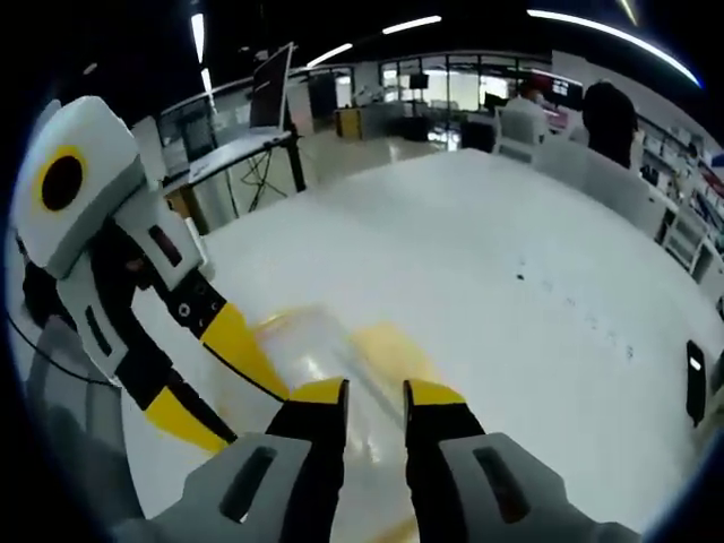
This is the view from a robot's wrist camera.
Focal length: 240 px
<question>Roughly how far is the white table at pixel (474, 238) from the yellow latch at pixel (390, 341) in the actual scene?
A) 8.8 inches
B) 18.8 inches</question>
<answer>A)</answer>
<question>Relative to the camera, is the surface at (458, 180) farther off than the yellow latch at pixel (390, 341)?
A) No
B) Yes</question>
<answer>B)</answer>
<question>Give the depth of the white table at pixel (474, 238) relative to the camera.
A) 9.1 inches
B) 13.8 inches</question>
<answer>B)</answer>
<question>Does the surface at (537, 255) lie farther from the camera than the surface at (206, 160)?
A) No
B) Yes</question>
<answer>A)</answer>
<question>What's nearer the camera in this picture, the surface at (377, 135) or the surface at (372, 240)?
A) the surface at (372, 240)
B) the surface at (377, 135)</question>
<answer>A)</answer>
